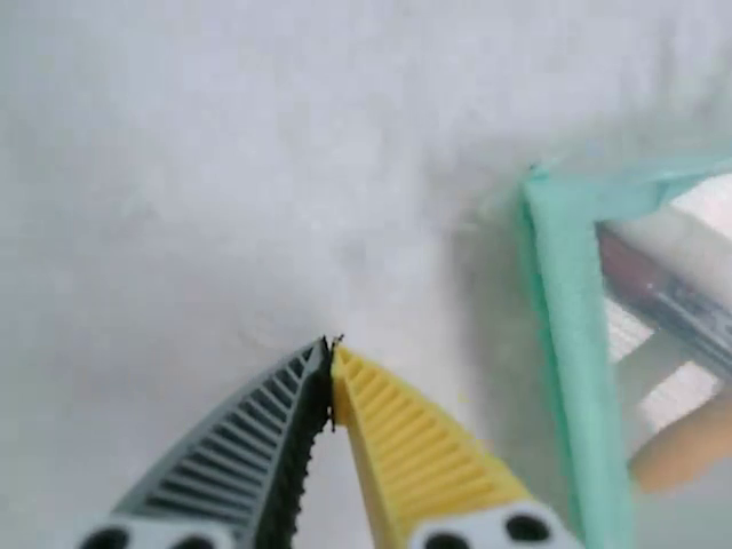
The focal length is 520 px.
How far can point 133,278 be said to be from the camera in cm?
14.2

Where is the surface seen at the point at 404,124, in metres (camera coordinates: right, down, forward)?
(0.010, -0.039, 0.135)

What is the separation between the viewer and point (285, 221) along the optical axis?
5.49 inches

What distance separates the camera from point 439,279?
0.14 meters

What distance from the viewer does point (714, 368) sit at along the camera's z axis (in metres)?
0.15

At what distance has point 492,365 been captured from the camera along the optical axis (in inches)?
5.89

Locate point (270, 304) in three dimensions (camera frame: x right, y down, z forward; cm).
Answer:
(-2.7, 0.8, 14.4)

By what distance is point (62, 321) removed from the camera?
0.14 meters

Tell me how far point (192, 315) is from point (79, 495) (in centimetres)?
6.7

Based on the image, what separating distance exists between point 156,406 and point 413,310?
0.08 meters

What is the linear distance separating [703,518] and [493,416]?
7.5 cm

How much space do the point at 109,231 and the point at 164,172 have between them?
0.073ft

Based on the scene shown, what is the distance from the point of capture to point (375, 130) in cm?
13.5

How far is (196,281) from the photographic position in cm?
14.2

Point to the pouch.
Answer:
(563, 343)
